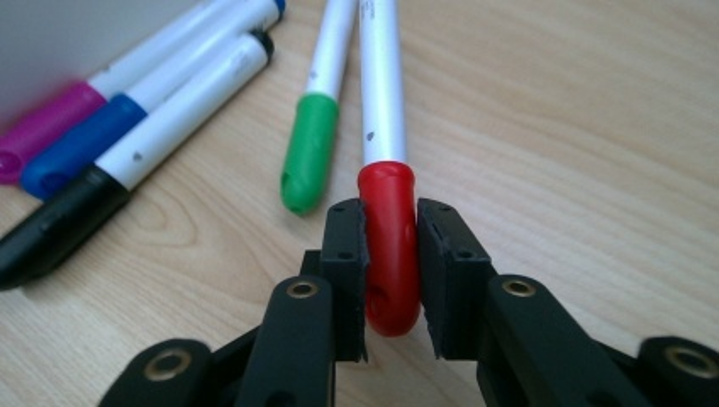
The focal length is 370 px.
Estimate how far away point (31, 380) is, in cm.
11.0
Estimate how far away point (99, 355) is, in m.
0.114
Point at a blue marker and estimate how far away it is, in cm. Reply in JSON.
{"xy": [73, 151], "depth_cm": 13.0}
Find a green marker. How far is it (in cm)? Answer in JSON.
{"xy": [307, 158], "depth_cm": 13.3}
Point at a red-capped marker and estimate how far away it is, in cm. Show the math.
Location: (385, 182)
Endpoints: (364, 168), (408, 166)
Size in the image = √((408 - 364)² + (168 - 166)²) = 44 px
True size ≈ 1.3 cm
Depth = focal length · true size / size in the image = 370 · 1.3 / 44 = 10.9 cm
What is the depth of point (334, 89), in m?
0.145
